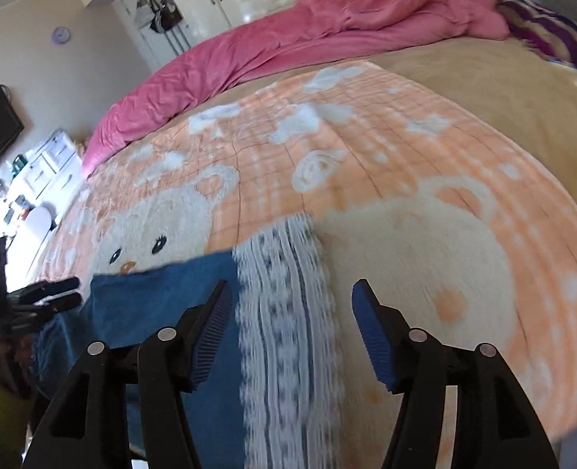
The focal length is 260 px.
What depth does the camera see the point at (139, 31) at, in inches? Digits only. 82
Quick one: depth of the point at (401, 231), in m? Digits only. 0.19
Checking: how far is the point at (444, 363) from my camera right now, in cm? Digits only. 6
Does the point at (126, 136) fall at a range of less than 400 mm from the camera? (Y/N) N
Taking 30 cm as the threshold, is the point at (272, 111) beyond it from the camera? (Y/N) Y
